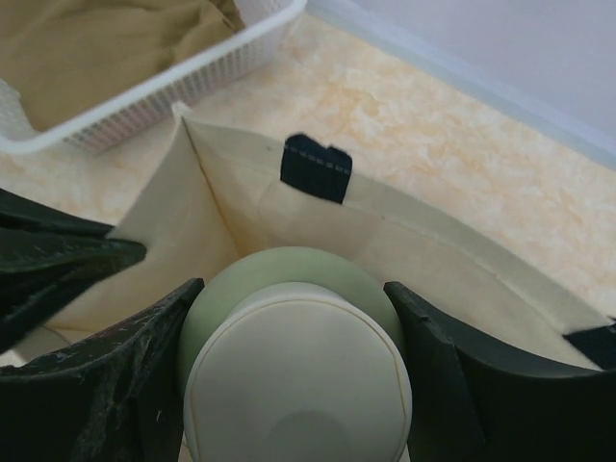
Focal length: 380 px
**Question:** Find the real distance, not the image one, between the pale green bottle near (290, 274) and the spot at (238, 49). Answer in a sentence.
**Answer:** The actual distance between the pale green bottle near (290, 274) and the spot at (238, 49) is close to 36.3 cm.

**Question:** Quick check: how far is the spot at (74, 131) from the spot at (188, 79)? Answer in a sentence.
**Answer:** The spot at (74, 131) and the spot at (188, 79) sit about 12.3 cm from each other.

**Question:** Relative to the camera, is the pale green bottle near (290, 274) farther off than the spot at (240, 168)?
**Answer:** No.

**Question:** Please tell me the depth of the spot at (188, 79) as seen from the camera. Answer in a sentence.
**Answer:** Relative to the camera, the spot at (188, 79) sits at a depth of 39.7 cm.

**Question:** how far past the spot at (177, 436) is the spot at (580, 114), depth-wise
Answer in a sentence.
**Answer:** Along the optical axis, the spot at (580, 114) is offset behind the spot at (177, 436) by 35.0 cm.

